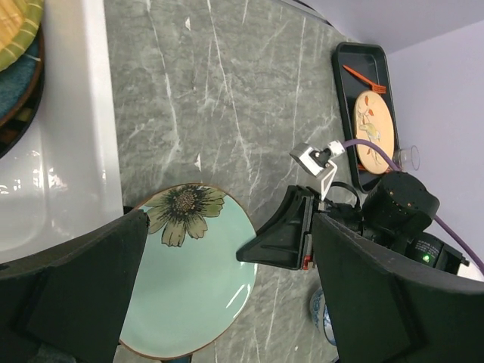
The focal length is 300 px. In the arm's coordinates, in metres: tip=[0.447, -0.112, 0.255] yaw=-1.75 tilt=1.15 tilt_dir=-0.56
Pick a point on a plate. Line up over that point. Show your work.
Plate: at (192, 289)
Where the gripper would land: (98, 217)
Error right in the picture ≈ 0.099 m
Error up in the picture ≈ -0.083 m
Picture right, in the arm's axes = (cos(yaw), sin(yaw)) = (cos(-1.75), sin(-1.75)) = (-0.178, -0.984)
Picture up, in the arm's axes = (-sin(yaw), cos(yaw)) = (0.984, -0.178)
Move = error right × picture right + error up × picture up = 0.099 × (-0.178, -0.984) + (-0.083) × (0.984, -0.178) = (-0.099, -0.083) m
Goal = tip + move = (0.447, -0.112) + (-0.099, -0.083) = (0.348, -0.195) m
Distance to move = √((-0.099)² + (-0.083)²) = 0.129 m
Lined up before the move (within 0.02 m)? 0.129 ≥ 0.02, so no
